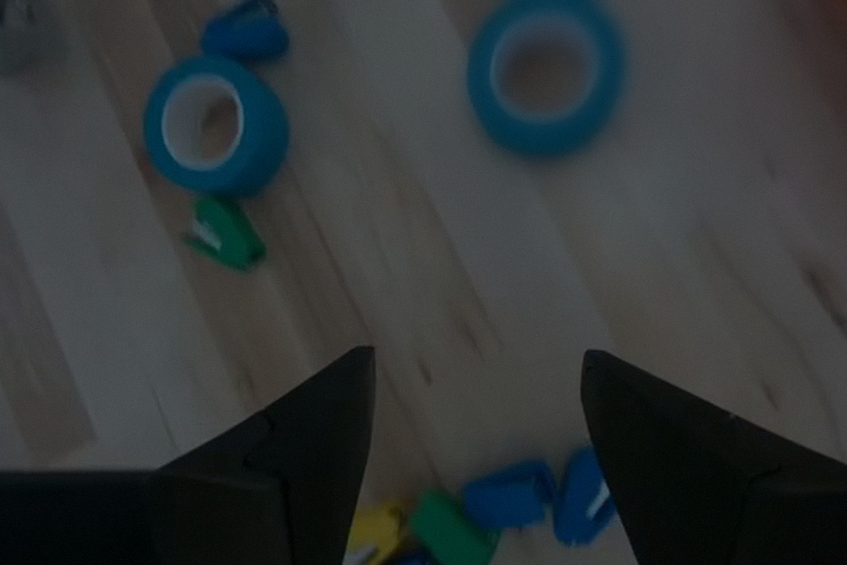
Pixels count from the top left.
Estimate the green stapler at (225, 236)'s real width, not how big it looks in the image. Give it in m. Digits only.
0.038

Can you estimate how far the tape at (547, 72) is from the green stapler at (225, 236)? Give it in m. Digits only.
0.164

